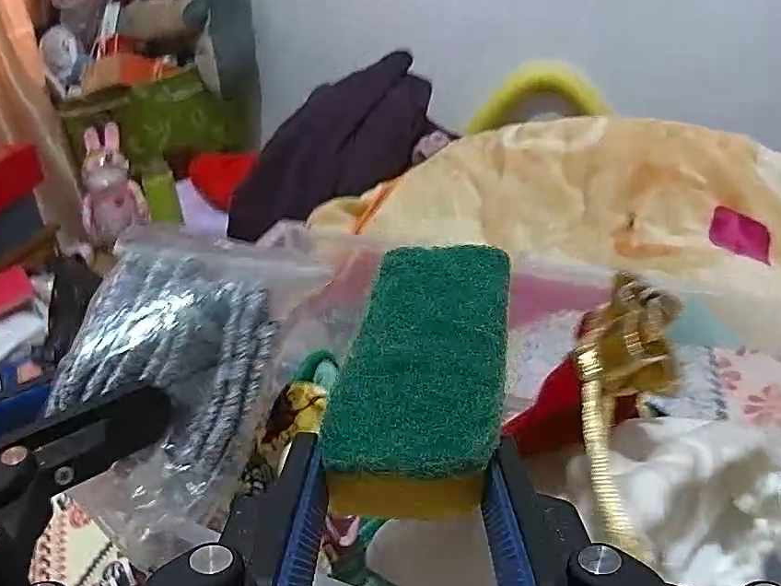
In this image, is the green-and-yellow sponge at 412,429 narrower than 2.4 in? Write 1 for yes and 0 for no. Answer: 1
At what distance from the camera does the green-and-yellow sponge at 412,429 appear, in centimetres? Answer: 10.9 cm
